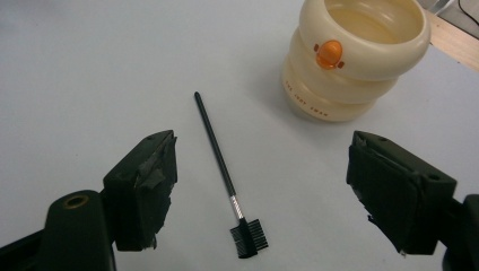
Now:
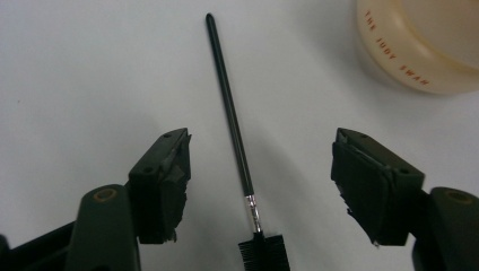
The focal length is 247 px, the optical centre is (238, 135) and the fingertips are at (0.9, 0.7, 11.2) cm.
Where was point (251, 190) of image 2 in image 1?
[233, 191]
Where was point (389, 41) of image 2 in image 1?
[300, 95]
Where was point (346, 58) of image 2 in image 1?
[281, 107]
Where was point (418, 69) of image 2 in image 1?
[319, 107]
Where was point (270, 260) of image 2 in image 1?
[252, 237]
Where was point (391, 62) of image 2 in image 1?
[305, 106]
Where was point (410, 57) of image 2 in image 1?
[313, 101]
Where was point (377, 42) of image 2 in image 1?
[295, 96]
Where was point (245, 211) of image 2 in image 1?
[232, 207]
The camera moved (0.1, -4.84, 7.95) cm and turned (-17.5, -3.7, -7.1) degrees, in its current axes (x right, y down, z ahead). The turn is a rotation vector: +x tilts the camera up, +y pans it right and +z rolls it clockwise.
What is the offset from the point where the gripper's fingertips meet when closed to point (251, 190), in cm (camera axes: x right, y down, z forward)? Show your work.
In image 1: (233, 191)
Lens distortion: small
With the camera's turn undone = (233, 191) rotated by (17.5, 3.7, 7.1) degrees = (247, 115)
Shift in y = 115 − 190 = -75 px
Pixels from centre = 115 − 135 = -20 px
Depth = (focal length × move down − pixels from centre × move ahead) / shift = (247 × (-4.84) − (-20) × 7.95) / (-75) = (-1195.48 − (-159)) / (-75) = -1036.48 / (-75) = 13.8 cm
Right of the camera = (x − centre x) × depth / focal length = (251 − 238) × 13.8 / 247 = 0.7 cm
Down from the camera = (y − centre y) × depth / focal length = (190 − 135) × 13.8 / 247 = 3.1 cm
Offset = (right, down, depth) − fingertips = (0.7, 3.1, 13.8) − (0.9, 0.7, 11.2) = (-0.2, 2.4, 2.6) cm
If I closed now, would that point be between the fingertips? no
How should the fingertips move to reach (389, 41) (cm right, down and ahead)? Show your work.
In image 1: (300, 95)
Lens distortion: small
With the camera's turn undone = (300, 95) rotated by (17.5, 3.7, 7.1) degrees = (335, 20)
Shift in x = 335 − 389 = -54 px
Pixels from centre = 335 − 238 = 97 px
Depth = (focal length × move right − pixels from centre × move ahead) / shift = (247 × 0.1 − 97 × 7.95) / (-54) = (24.7 − 771.15) / (-54) = -746.45 / (-54) = 13.8 cm
Right of the camera = (x − centre x) × depth / focal length = (389 − 238) × 13.8 / 247 = 8.4 cm
Down from the camera = (y − centre y) × depth / focal length = (41 − 135) × 13.8 / 247 = -5.3 cm
Offset = (right, down, depth) − fingertips = (8.4, -5.3, 13.8) − (0.9, 0.7, 11.2) = (7.5, -6.0, 2.6) cm
If I closed now, would that point be between the fingertips? no
